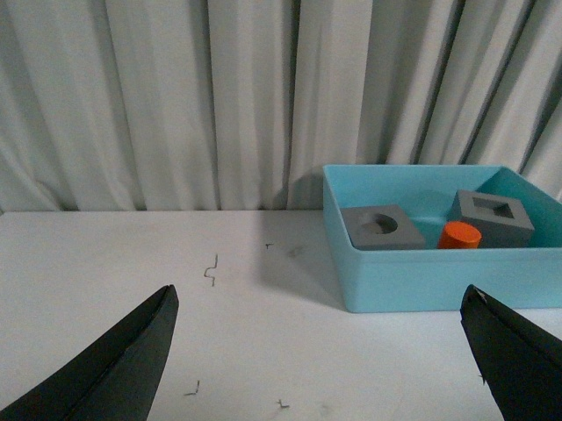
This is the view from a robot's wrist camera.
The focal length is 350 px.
The surface at column 132, row 41 lies at roughly 0.469 metres from the camera.
The z-distance from the camera to the surface at column 57, row 249 is 0.543 metres.
The surface at column 468, row 176 appears at a camera distance of 0.595 metres.
A string stretched from the surface at column 139, row 60 to the surface at column 468, row 176 would measure 0.550 metres.
The surface at column 158, row 182 and the surface at column 57, row 249 sit about 0.187 metres from each other.
In the real scene, the surface at column 336, row 52 and the surface at column 519, row 321 are separated by 0.470 metres, point to point.
